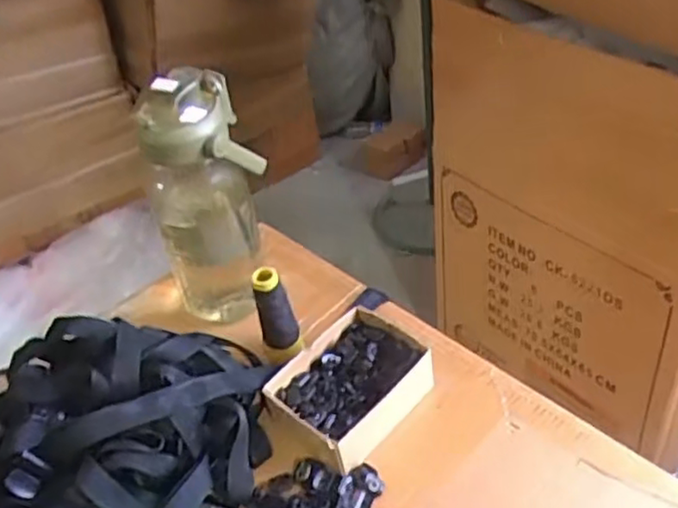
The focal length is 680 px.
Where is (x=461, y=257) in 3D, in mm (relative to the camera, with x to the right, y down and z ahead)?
(268, 7, 1480)

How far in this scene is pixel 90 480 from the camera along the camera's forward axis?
51.9cm

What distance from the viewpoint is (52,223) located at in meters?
1.935

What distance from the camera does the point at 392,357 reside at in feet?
2.067

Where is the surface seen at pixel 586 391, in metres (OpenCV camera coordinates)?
(0.498, 0.277, 1.350)

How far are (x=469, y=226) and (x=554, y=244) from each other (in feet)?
0.727

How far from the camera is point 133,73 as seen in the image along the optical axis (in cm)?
177.0

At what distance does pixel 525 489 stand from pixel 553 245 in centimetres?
73.9

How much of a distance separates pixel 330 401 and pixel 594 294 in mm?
769

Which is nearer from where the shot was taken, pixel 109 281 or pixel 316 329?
pixel 316 329

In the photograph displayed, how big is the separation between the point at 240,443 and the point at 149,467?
0.077 m

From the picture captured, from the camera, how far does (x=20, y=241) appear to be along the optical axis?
1917mm

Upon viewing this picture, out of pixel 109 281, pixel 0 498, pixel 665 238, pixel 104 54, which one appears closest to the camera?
pixel 0 498

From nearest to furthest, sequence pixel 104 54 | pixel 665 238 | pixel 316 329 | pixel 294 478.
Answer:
1. pixel 294 478
2. pixel 316 329
3. pixel 665 238
4. pixel 104 54

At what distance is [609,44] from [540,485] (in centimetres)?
84.2

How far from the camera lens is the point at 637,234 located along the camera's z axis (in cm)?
101.8

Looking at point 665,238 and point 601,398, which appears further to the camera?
point 601,398

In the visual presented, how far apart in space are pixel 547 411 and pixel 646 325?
65.1cm

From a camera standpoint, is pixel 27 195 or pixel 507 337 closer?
pixel 507 337

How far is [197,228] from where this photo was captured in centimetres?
64.4

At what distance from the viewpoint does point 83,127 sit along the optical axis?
6.078ft

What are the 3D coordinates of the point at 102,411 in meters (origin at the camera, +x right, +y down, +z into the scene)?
(-0.185, 0.124, 0.548)

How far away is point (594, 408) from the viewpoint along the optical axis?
1.342m
